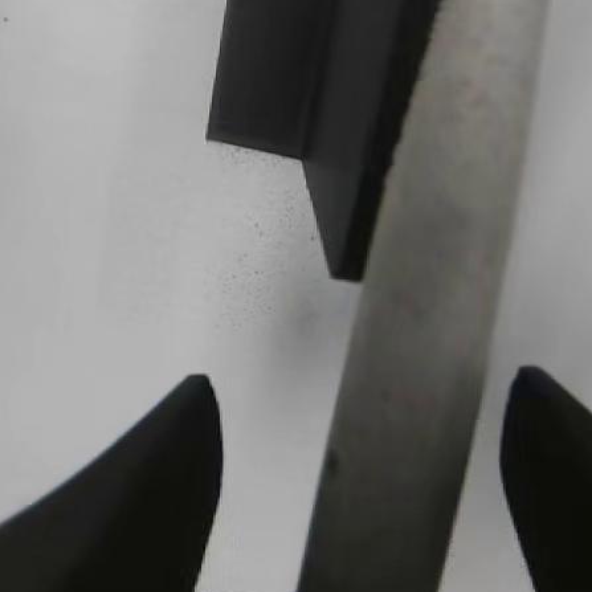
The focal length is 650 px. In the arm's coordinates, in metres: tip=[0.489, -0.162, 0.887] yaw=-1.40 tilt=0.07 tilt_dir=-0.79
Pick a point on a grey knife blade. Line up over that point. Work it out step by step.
Grey knife blade: pixel (431, 327)
Going straight down, the gripper lands at: (367, 425)
Error right in the picture ≈ 0.005 m
Error up in the picture ≈ 0.036 m
Picture right, in the arm's axes = (cos(yaw), sin(yaw)) = (cos(-1.40), sin(-1.40)) = (0.170, -0.985)
Picture up, in the arm's axes = (-sin(yaw), cos(yaw)) = (0.985, 0.170)
Move = error right × picture right + error up × picture up = 0.005 × (0.170, -0.985) + 0.036 × (0.985, 0.170) = (0.036, 0.001) m
New position = tip + move = (0.489, -0.162) + (0.036, 0.001) = (0.525, -0.161) m
Distance to move = √(0.036² + 0.001²) = 0.036 m
Lined up before the move (within 0.02 m)? 0.036 ≥ 0.02, so no
